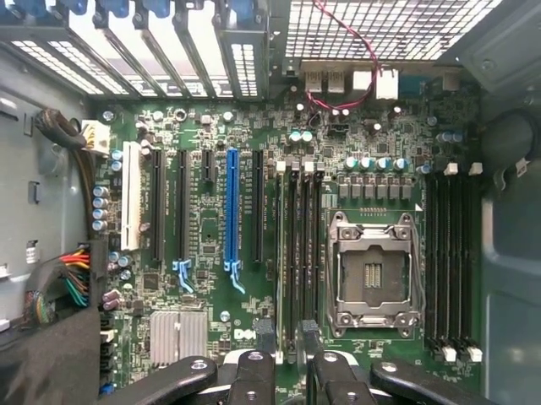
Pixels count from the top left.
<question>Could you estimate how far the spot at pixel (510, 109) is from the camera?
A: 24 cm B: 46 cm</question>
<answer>A: 24 cm</answer>
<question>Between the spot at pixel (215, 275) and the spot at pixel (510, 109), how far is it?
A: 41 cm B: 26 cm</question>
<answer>B: 26 cm</answer>
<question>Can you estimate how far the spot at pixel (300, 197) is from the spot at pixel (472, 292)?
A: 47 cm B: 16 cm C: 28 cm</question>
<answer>B: 16 cm</answer>
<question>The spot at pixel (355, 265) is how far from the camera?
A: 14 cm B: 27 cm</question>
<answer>B: 27 cm</answer>
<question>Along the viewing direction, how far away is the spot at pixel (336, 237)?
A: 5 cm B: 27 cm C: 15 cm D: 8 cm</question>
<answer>B: 27 cm</answer>
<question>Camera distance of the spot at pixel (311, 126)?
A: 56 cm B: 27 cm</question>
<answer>B: 27 cm</answer>
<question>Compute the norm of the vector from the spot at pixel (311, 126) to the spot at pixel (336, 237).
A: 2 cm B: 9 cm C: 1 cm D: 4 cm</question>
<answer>B: 9 cm</answer>
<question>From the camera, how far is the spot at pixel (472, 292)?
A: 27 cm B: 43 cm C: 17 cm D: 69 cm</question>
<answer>A: 27 cm</answer>
